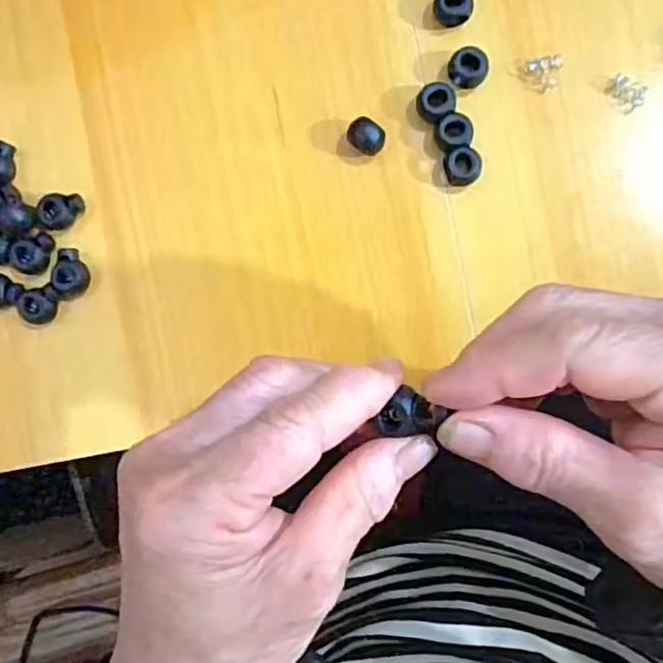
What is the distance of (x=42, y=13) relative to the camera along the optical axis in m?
0.32

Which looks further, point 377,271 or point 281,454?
point 377,271

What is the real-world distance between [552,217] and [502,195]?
0.03 metres

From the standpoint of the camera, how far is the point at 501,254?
296 mm

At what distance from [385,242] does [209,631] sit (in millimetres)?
190

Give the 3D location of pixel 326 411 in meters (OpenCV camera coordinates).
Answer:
(-0.001, 0.023, 0.178)

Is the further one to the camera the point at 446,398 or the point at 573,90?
the point at 573,90

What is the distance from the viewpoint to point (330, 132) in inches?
11.94

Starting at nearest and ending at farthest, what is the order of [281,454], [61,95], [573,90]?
[281,454], [573,90], [61,95]

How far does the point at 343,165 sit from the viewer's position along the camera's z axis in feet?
0.99

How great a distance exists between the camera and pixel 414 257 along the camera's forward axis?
298mm

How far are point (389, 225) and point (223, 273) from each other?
84mm

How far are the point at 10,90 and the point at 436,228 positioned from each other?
0.23m

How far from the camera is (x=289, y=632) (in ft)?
0.57

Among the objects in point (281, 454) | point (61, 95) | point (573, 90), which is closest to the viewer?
point (281, 454)

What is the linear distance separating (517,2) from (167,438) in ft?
0.83

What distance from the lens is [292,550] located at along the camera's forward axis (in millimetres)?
175

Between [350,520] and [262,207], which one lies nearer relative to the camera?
[350,520]

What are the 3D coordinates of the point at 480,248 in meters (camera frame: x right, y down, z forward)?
(0.070, -0.039, 0.297)

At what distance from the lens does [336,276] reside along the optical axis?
0.30m

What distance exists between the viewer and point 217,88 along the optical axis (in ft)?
1.01

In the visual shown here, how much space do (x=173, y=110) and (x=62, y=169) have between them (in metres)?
0.06

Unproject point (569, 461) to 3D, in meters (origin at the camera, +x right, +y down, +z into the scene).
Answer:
(0.066, 0.036, 0.175)
